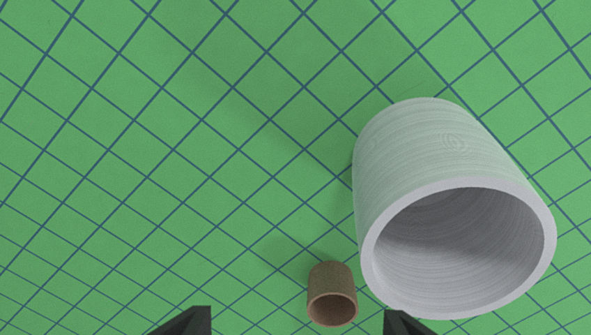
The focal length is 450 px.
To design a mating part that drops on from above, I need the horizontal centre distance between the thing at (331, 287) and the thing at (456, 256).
3.8 inches.
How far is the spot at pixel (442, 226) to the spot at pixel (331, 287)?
2.8 inches.
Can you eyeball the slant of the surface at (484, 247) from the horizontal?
89°.
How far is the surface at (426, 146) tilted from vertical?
1°.
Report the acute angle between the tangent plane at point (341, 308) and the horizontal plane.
88°.
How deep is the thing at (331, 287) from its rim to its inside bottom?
0.8 inches.
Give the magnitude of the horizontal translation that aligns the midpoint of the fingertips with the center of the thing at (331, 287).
5.4 inches.
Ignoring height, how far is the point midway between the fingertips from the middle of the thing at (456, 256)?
3.0 inches.
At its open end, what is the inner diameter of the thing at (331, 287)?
1.1 inches.
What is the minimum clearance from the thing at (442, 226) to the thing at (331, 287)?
1.8 inches.
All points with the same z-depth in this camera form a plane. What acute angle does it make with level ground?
32°.
